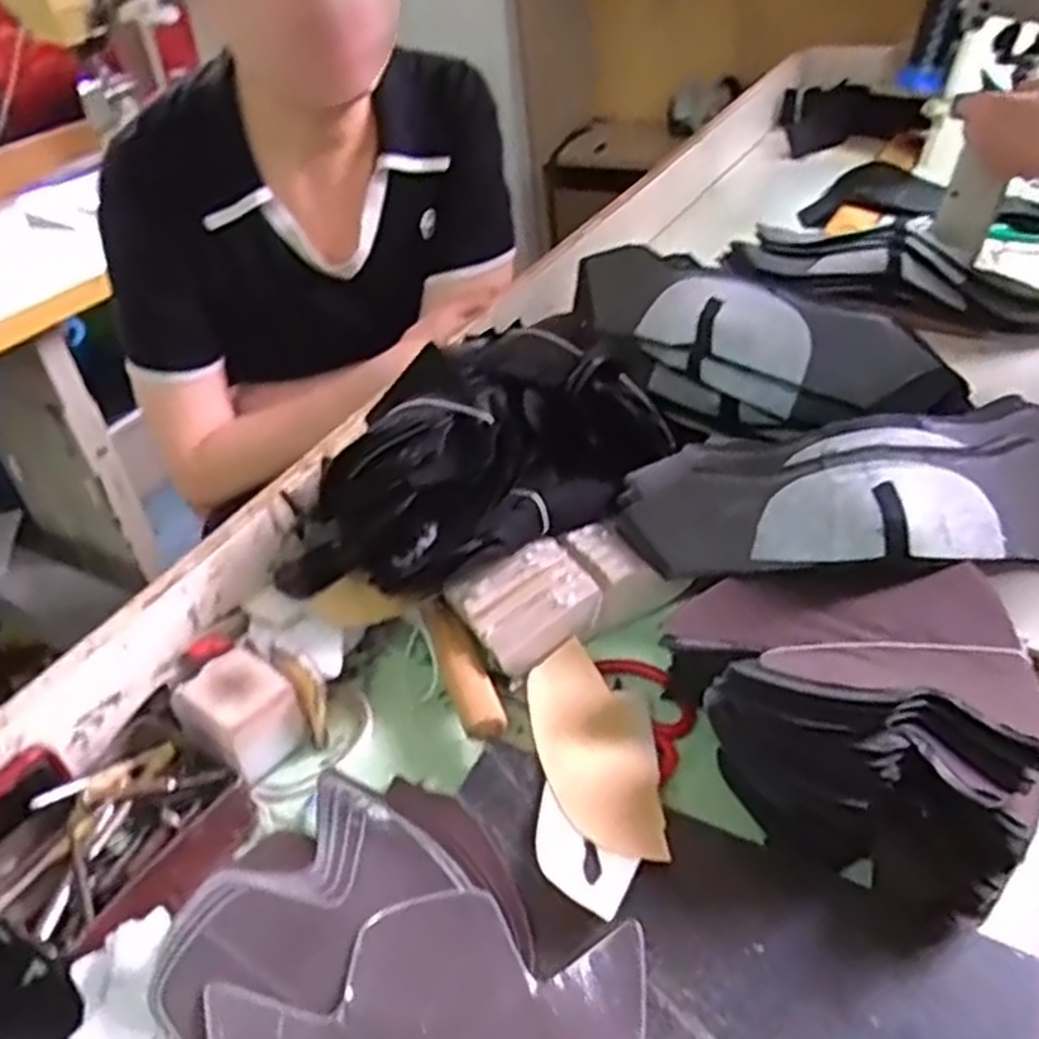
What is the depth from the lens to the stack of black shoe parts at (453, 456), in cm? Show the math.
Edges: (274, 579), (657, 406)
Real size across the line of sight ≈ 30.4 cm
Apparent size = √((657 - 274)² + (579 - 406)²) = 420 px
Focal length ≈ 860 px
Distance from the camera = focal length · real size / apparent size = 860 · 30.4 / 420 = 62.2 cm
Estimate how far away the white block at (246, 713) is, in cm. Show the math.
Edges: (199, 671), (286, 758)
Real size across the line of sight ≈ 7.6 cm
Apparent size = √((286 - 199)² + (758 - 671)²) = 123 px
Distance from the camera = focal length · real size / apparent size = 860 · 7.6 / 123 = 53.1 cm
